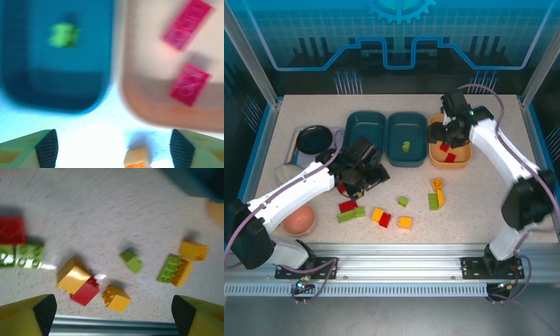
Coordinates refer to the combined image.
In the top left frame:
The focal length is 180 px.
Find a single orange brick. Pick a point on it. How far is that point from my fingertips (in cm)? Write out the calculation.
Where the fingertips would meet: pixel (113, 138), depth ≈ 9.3 cm
Single orange brick: pixel (137, 164), depth ≈ 22.4 cm
Forward = object depth − fingertip depth = 22.4 − 9.3 = 13.1 cm
Right of the fingertips ≈ 3.1 cm
Down from the fingertips ≈ 8.2 cm
Total distance = √(forward² + right² + down²) = √(13.1² + 3.1² + 8.2²) = 15.8 cm
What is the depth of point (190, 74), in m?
0.220
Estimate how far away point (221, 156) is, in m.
0.070
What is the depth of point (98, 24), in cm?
27.0
